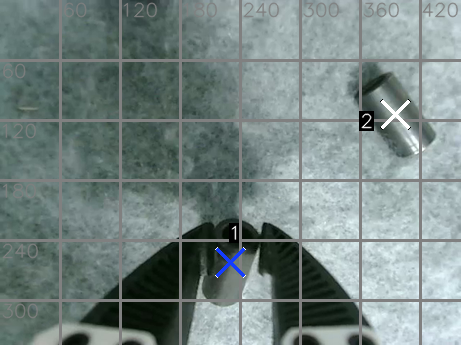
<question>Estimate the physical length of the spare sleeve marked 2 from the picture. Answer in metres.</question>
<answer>About 0.037 meters.</answer>
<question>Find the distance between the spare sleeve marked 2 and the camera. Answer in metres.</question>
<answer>About 0.135 meters.</answer>
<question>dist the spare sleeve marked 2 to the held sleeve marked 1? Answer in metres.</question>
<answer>About 0.090 meters.</answer>
